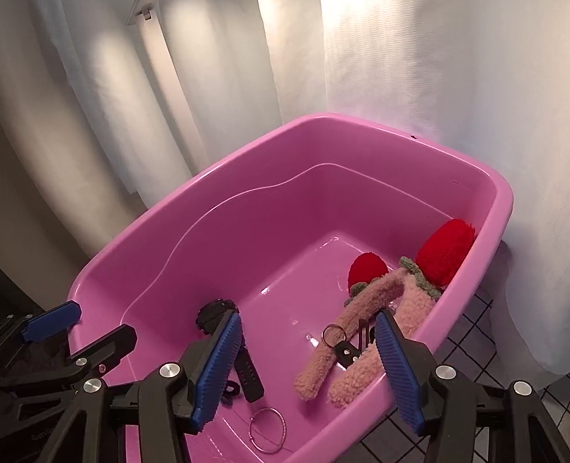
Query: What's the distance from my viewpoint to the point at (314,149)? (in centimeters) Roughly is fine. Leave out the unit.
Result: 33
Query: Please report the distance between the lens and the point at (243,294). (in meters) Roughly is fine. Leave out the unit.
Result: 0.36
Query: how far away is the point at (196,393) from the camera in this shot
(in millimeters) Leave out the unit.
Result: 68
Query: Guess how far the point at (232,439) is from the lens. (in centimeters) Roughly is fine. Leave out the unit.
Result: 25
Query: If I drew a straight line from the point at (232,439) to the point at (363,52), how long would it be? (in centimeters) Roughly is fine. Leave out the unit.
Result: 42
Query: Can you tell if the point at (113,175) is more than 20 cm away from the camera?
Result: Yes
